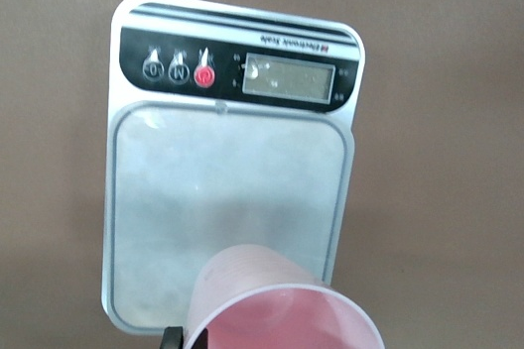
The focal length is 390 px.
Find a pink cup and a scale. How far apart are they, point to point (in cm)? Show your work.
Pink cup: at (278, 325), depth ≈ 22.2 cm
Scale: at (233, 98), depth ≈ 22.5 cm
Gap across the image ≈ 13.5 cm
Depth gap = 22.5 - 22.2 = 0.3 cm
Distance = √(gap across the image² + depth gap²) = √(13.5² + 0.3²) = 13.5 cm
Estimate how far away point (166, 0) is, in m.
0.210
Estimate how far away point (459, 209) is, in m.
0.285
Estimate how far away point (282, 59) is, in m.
0.223
